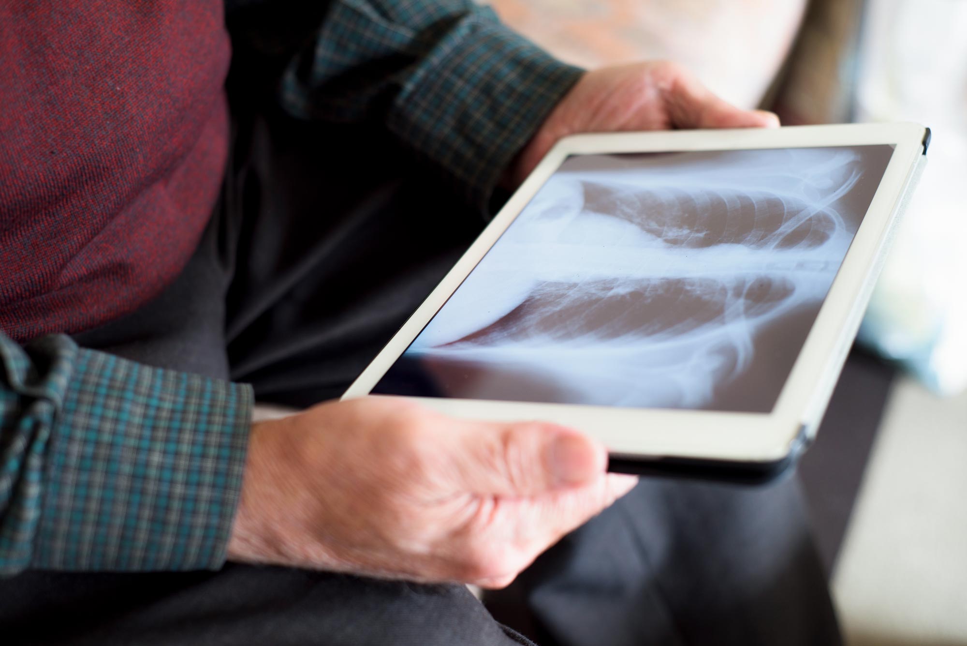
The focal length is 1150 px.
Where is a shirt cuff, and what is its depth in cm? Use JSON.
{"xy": [141, 469], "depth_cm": 50.3}
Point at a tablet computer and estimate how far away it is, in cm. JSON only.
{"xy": [667, 293], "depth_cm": 54.0}
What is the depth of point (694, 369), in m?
0.492
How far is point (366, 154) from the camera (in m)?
0.778
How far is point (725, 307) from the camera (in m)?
0.522
